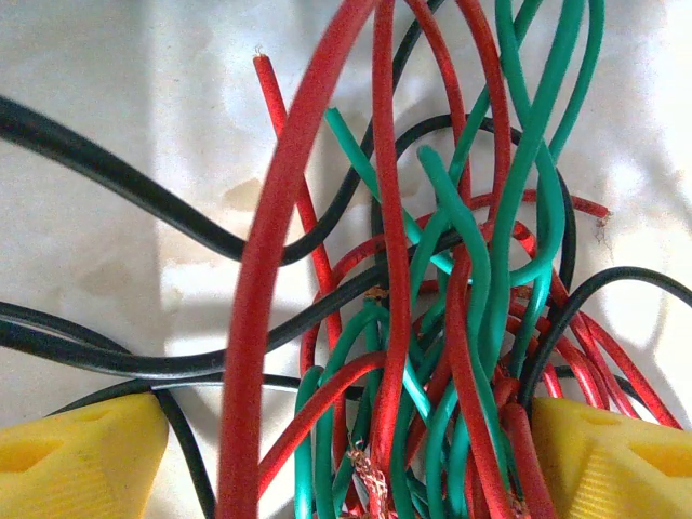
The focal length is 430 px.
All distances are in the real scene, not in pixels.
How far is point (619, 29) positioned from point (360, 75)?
7.8 cm

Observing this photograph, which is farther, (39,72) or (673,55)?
(673,55)

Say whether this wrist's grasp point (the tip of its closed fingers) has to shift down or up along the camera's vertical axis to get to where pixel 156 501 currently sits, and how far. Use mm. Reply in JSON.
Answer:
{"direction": "down", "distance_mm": 19}

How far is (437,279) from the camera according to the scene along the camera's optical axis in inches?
3.69

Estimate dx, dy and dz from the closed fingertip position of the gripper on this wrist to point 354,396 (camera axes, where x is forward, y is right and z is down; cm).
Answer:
(0.0, 0.3, -0.5)

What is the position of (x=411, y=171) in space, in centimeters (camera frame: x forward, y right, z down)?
(10.7, 1.8, -2.3)

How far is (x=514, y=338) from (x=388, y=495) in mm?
46

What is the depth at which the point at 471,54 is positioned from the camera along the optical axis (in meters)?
0.110

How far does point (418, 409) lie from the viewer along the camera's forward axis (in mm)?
79

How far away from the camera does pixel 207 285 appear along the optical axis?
0.097 metres

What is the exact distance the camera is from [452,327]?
7.2 centimetres

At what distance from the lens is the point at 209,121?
0.098 m

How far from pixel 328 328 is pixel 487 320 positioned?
0.036m

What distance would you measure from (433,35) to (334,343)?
0.075 meters

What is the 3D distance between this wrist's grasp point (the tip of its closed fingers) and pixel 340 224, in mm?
45

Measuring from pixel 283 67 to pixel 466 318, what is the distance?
7.2 centimetres

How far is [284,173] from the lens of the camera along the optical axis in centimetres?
4.4

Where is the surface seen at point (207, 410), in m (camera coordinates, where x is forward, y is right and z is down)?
(0.097, -0.030, 0.034)

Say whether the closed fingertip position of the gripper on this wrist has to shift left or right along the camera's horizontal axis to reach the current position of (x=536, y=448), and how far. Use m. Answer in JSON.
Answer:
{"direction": "right", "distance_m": 0.041}

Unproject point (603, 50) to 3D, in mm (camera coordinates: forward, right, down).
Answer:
(118, 74, -60)

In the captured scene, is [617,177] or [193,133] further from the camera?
[617,177]

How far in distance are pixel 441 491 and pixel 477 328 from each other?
0.107ft

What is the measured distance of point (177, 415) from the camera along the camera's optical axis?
94 mm

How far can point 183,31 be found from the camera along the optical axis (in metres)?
0.097

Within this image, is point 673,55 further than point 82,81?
Yes
